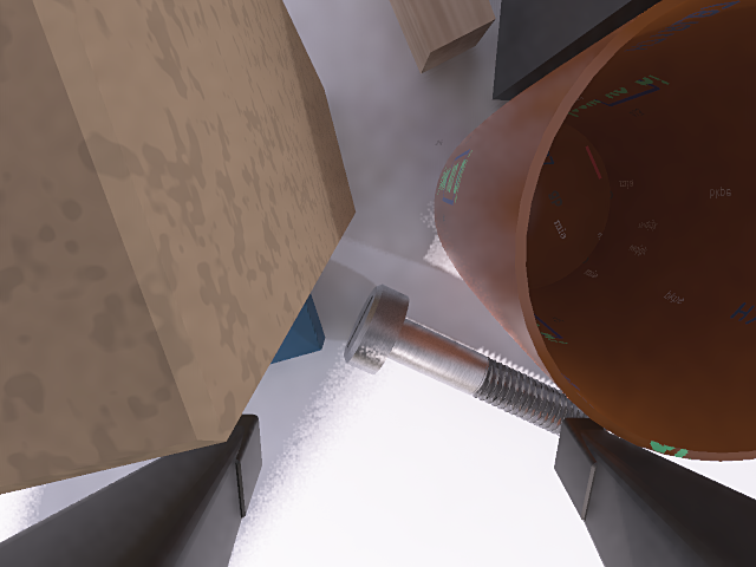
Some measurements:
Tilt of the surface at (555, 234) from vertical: 90°
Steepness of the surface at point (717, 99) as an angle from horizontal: 89°
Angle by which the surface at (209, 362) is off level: 90°
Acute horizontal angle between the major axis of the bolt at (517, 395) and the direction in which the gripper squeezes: 25°
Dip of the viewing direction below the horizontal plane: 78°
